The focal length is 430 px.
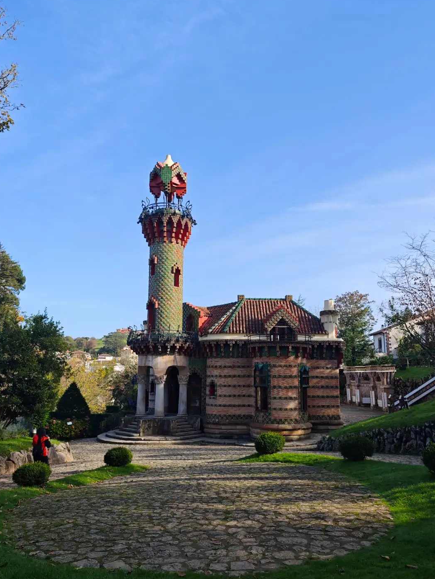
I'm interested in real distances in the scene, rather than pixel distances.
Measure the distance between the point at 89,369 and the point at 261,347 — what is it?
138ft

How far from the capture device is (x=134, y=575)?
248 inches

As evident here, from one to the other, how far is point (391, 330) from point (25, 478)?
187ft

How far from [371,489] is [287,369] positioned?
17.1 m

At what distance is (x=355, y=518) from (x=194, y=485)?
19.3ft

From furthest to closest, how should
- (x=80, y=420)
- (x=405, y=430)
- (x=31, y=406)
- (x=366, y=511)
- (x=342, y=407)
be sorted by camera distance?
(x=342, y=407) > (x=80, y=420) > (x=31, y=406) > (x=405, y=430) > (x=366, y=511)

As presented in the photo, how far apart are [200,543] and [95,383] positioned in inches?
1831

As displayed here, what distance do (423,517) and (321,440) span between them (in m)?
15.3

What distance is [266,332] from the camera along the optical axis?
30.3 meters

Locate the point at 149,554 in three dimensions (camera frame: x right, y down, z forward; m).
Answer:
(-1.18, 4.59, 7.29)

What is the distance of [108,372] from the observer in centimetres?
5761

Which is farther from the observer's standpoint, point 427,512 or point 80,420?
point 80,420

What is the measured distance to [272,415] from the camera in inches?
1115

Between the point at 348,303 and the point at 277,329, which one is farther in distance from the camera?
the point at 348,303

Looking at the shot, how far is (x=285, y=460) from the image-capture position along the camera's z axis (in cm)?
1825

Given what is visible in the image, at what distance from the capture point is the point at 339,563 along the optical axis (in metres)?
6.47

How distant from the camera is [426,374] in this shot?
43570mm

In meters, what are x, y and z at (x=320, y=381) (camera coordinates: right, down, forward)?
(7.71, 6.93, 31.63)

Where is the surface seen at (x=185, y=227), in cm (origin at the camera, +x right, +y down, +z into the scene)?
(-260, -500, 3532)

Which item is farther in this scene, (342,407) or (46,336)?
(342,407)

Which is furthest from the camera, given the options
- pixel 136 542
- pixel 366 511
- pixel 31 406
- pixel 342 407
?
pixel 342 407

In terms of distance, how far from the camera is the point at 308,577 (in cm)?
589

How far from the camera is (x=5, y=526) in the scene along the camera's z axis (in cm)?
941
